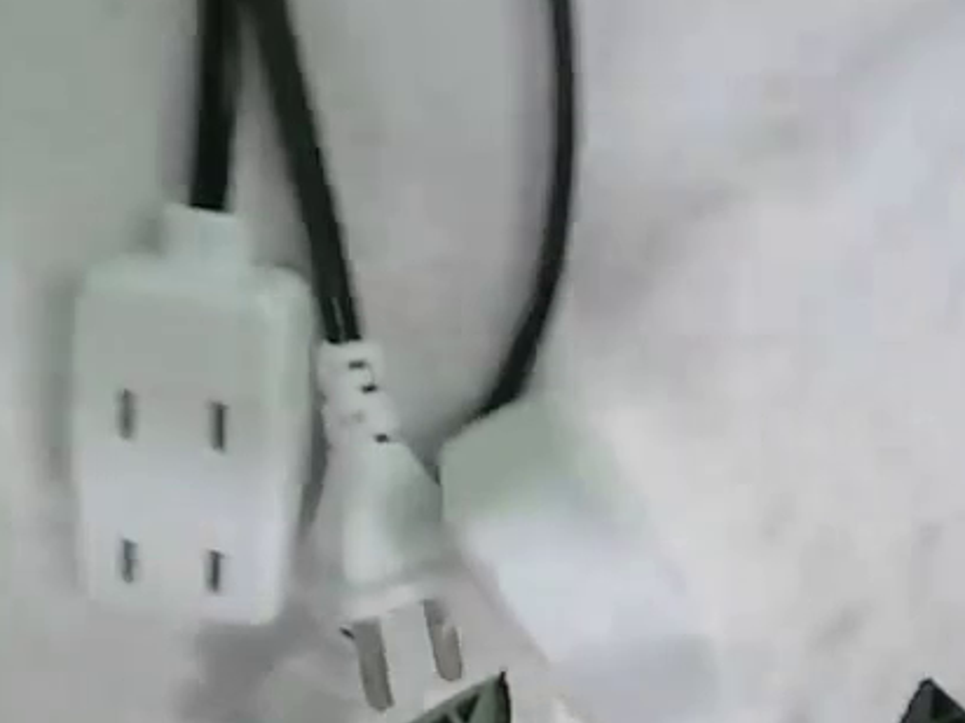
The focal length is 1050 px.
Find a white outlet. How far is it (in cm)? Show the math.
Pixel: (190, 429)
Endpoints: (185, 614), (199, 212)
Size in pixels = √((199 - 185)² + (614 - 212)²) = 402 px
True size ≈ 5.8 cm
Distance = focal length × true size / size in pixels = 1050 × 5.8 / 402 = 15.1 cm
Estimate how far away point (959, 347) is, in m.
0.16
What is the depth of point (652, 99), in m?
0.14
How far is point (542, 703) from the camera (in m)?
0.18
